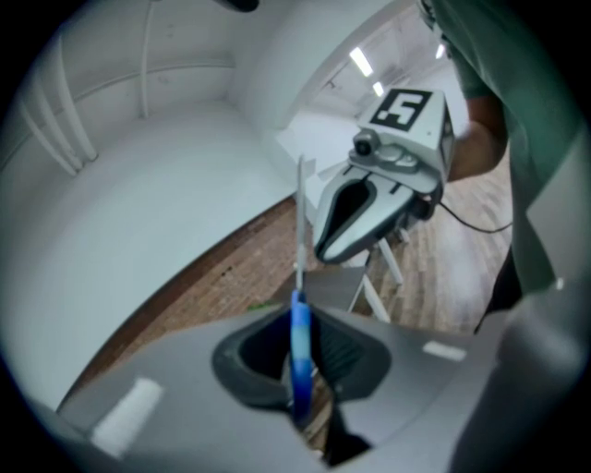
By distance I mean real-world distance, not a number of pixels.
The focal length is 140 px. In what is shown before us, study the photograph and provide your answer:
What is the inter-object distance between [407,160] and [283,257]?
1336 millimetres

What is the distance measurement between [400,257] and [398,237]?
40.8 cm

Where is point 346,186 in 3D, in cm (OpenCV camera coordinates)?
(5.3, -5.3, 13.8)

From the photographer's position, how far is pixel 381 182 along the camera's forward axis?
0.358 ft

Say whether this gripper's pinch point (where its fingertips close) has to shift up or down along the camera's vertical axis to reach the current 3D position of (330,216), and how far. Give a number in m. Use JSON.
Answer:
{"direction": "up", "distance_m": 0.074}

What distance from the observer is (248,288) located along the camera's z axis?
1.115 meters

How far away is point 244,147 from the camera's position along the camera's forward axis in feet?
4.218

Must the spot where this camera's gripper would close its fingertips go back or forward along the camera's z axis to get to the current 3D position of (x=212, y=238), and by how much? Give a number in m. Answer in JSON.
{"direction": "forward", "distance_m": 0.830}

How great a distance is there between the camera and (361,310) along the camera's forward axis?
116.9 centimetres

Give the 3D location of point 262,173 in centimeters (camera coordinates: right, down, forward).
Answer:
(-34.9, -65.4, 133.8)

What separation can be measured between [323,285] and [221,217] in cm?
91.0

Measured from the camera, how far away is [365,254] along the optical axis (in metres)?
1.855

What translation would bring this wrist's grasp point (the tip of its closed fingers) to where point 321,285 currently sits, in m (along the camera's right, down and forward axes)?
(0.158, 0.272, 0.772)

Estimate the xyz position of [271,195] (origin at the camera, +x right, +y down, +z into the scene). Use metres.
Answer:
(-0.252, -0.407, 1.327)

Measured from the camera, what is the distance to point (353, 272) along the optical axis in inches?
31.80

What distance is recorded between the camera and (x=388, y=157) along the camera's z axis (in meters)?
0.098

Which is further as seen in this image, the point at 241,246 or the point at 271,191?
the point at 271,191

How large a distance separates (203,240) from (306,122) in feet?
8.828

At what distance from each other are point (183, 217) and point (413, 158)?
1.199 meters

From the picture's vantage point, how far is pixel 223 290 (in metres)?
0.996

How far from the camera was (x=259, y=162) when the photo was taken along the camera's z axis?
1.349m

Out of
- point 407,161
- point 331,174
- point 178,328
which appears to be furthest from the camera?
point 331,174

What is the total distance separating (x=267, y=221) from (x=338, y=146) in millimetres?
2406

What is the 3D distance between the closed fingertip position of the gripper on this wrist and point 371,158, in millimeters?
144

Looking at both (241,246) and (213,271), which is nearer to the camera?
(213,271)

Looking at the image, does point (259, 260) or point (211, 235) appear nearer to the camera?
point (211, 235)

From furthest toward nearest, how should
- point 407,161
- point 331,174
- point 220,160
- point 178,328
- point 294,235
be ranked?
point 331,174
point 294,235
point 220,160
point 178,328
point 407,161
